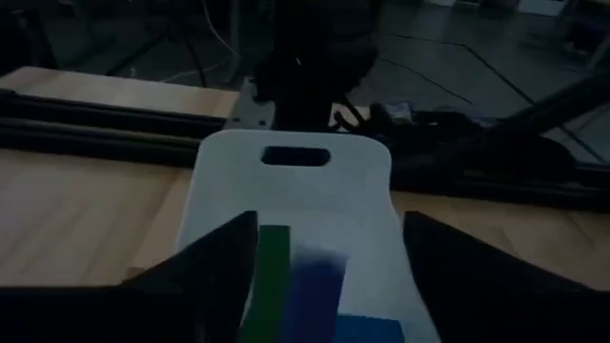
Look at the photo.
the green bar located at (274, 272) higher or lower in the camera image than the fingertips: lower
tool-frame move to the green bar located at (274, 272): 3 cm left, 7 cm down and 7 cm forward
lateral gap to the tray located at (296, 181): 2 cm left
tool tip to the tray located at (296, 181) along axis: 11 cm
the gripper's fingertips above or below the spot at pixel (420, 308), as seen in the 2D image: above
